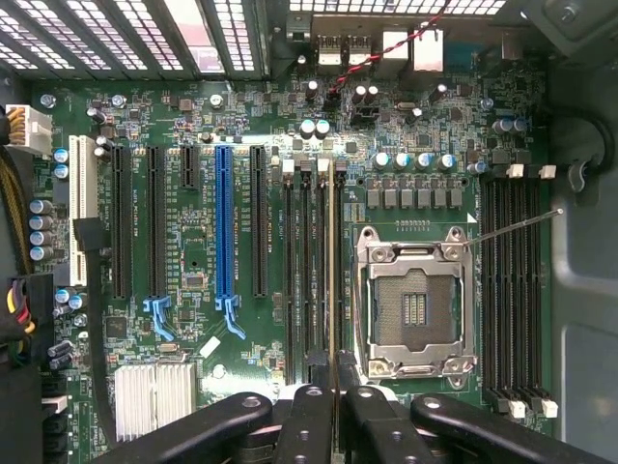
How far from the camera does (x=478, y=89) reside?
0.798ft

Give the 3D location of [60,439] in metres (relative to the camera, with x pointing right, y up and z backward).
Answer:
(-0.147, -0.120, -0.223)

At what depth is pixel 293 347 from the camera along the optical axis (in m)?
0.233

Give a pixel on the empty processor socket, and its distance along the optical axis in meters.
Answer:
(415, 307), 0.238 meters

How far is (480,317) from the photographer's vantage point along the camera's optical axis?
242 millimetres

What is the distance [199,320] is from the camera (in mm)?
232

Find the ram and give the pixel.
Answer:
(330,272)

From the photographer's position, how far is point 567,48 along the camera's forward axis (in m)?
0.192

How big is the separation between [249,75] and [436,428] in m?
0.210

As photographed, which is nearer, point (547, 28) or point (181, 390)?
point (547, 28)

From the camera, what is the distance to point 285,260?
233 millimetres

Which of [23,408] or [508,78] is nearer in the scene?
[23,408]

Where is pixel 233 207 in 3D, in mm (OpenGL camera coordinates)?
(-46, 18, -232)

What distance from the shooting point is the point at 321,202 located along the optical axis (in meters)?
0.234

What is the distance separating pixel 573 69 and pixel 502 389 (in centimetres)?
19.8

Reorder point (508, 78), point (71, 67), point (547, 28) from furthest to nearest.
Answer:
point (508, 78) → point (71, 67) → point (547, 28)

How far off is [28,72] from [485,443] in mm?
281

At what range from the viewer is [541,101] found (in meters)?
0.246

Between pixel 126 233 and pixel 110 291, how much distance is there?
37 millimetres
